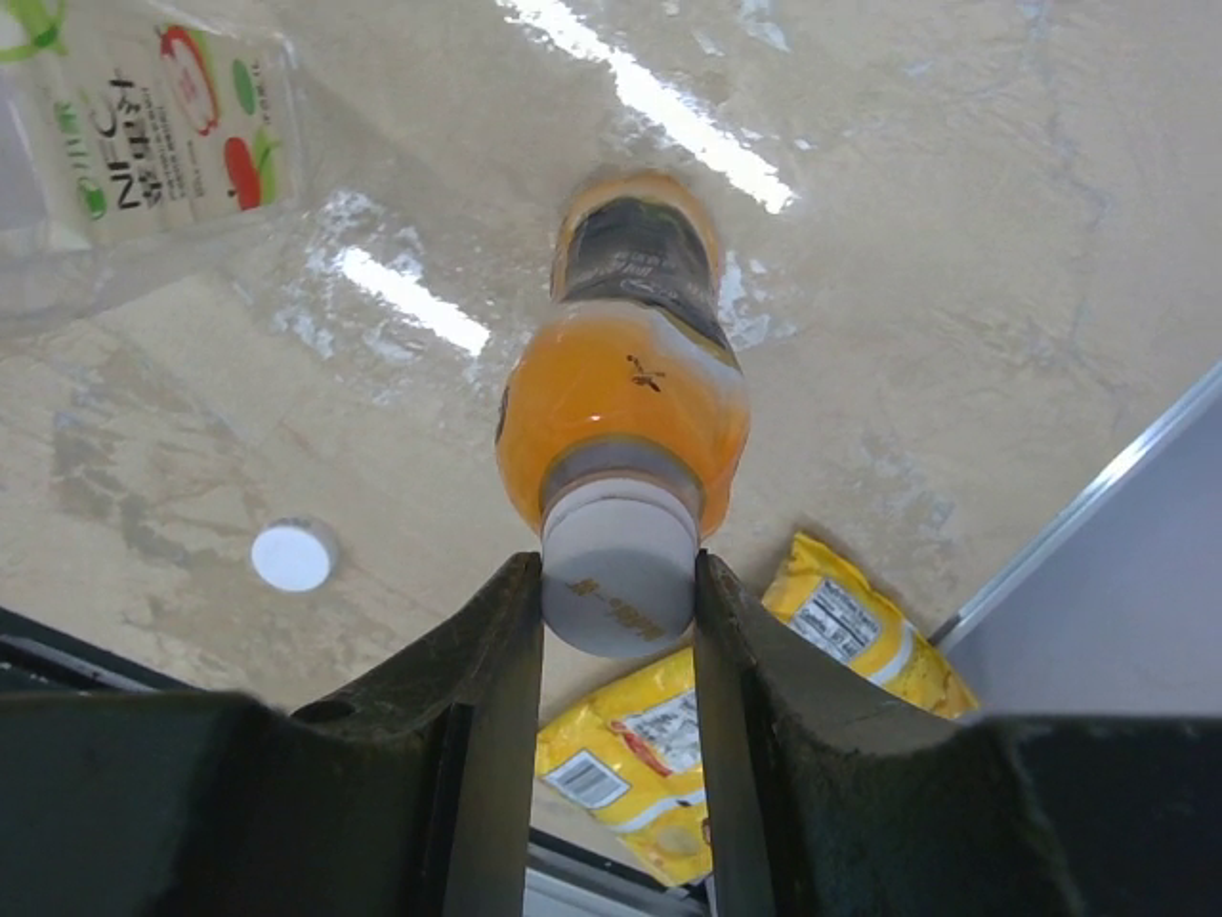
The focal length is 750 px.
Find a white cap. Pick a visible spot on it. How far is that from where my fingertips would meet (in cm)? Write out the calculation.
Where the fingertips would meet: pixel (619, 560), depth ≈ 14.9 cm
White cap: pixel (621, 539), depth ≈ 13.2 cm
Forward = object depth − fingertip depth = 13.2 − 14.9 = -1.7 cm
Right of the fingertips ≈ 0.1 cm
Down from the fingertips ≈ -0.6 cm
Straight-line distance = √(forward² + right² + down²) = √((-1.7)² + 0.1² + (-0.6)²) = 1.8 cm
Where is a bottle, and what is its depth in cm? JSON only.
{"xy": [621, 434], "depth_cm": 14.6}
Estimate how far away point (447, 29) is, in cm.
28.8
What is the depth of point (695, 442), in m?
0.151
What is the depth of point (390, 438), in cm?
36.3
